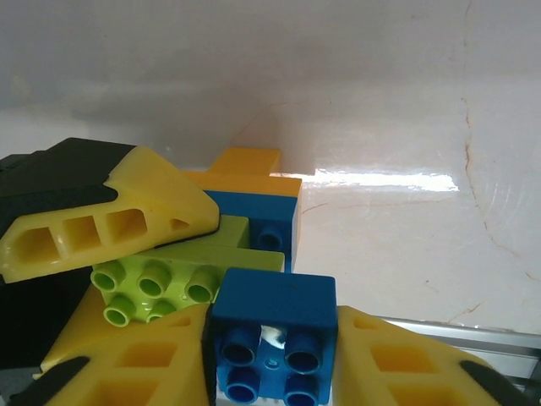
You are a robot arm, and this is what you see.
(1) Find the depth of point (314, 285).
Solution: Roughly 9.2 cm from the viewpoint.
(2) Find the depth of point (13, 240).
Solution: Roughly 8.8 cm from the viewpoint.
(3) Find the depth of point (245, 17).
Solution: Roughly 16.1 cm from the viewpoint.
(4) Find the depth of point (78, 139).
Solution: Roughly 12.5 cm from the viewpoint.
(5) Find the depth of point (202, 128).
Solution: Roughly 19.3 cm from the viewpoint.
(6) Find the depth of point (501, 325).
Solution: Roughly 21.1 cm from the viewpoint.
